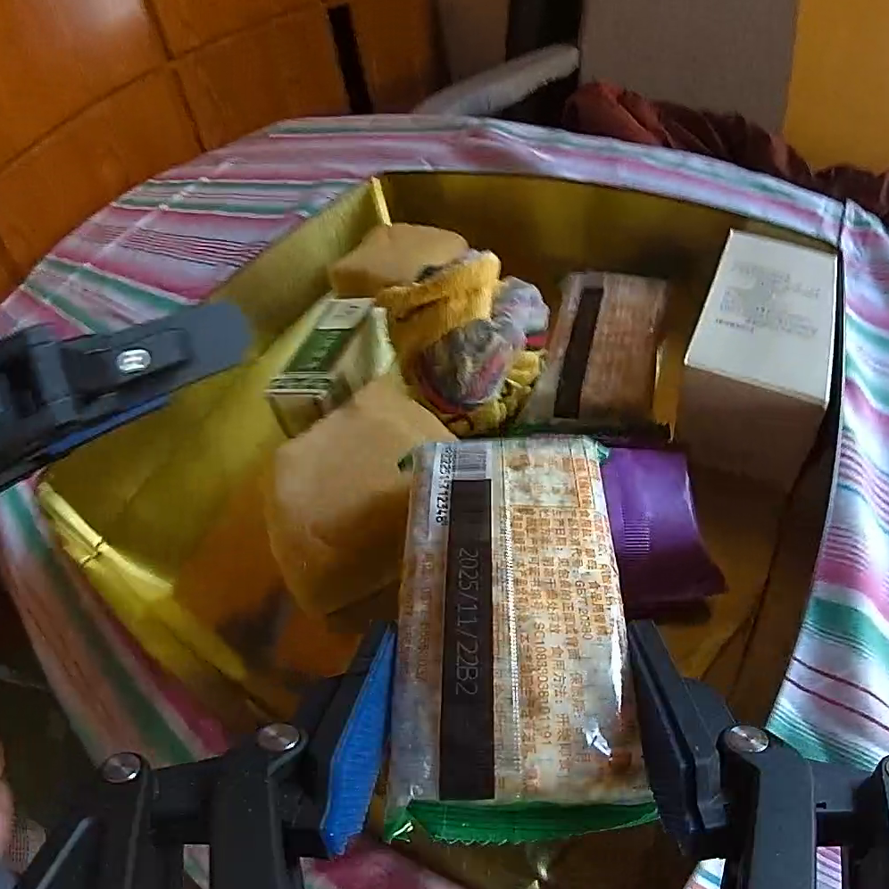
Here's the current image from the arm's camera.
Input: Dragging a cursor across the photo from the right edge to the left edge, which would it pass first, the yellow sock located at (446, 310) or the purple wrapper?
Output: The purple wrapper
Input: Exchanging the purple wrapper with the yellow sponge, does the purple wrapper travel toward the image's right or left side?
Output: Left
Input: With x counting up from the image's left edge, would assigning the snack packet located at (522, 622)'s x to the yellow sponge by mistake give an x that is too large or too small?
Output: Too large
